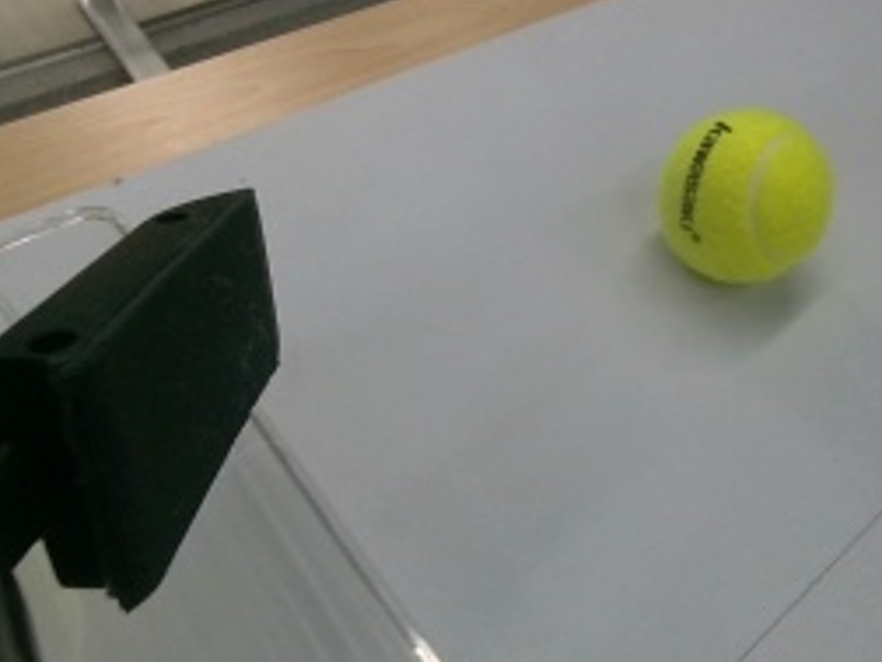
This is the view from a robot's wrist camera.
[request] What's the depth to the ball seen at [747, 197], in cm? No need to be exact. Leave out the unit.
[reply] 26
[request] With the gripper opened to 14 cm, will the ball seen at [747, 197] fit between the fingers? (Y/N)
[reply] Y
